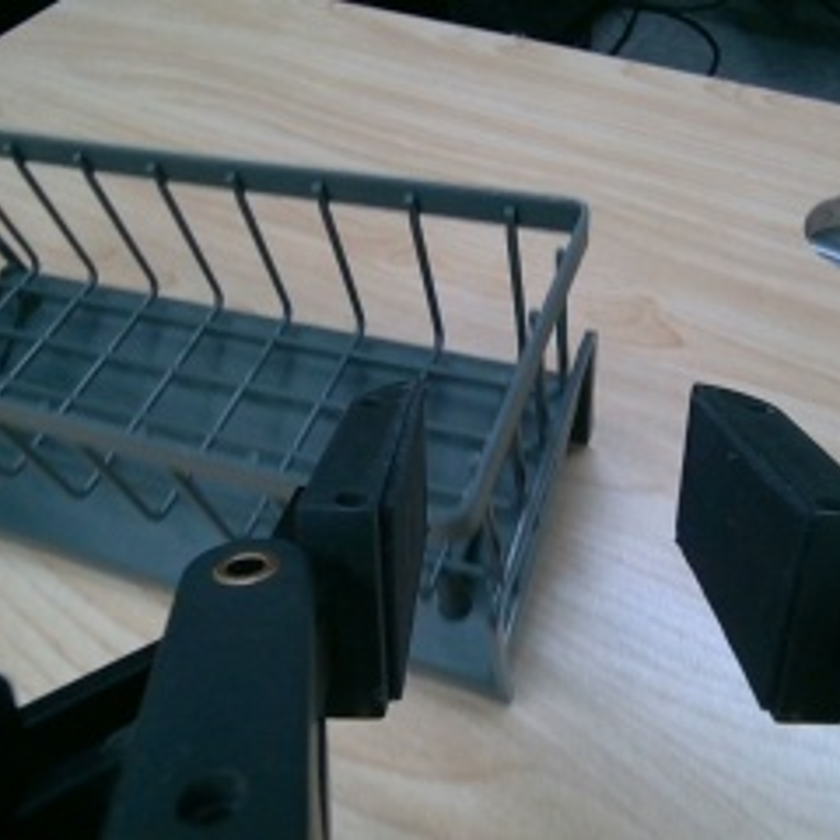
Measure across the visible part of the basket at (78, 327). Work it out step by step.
Physical span ≈ 13.0 cm
Edges: (101, 560), (221, 162)
Apparent span = √((221 - 101)² + (560 - 162)²) = 416 px
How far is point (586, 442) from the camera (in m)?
0.263
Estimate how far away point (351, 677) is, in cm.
8.0
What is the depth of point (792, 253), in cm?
30.8
